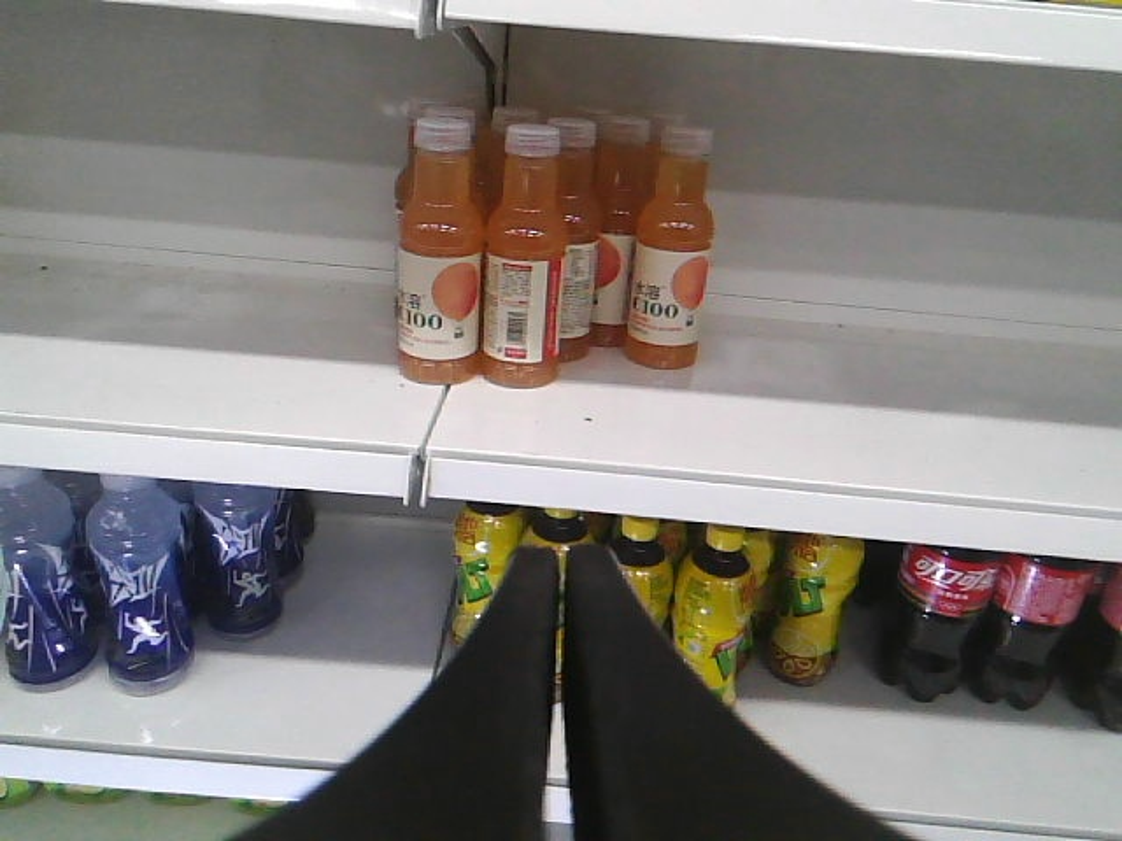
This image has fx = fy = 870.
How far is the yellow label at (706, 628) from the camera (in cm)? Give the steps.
Actual span ≈ 5.8 cm
Opposite edges: (673, 623), (744, 635)
Apparent span = √((744 - 673)² + (635 - 623)²) = 72 px
Distance from the camera = focal length × actual span / apparent span = 870 × 5.8 / 72 = 70.1 cm
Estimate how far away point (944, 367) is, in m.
0.80
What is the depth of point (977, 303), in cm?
87.6
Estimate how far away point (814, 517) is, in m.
0.59
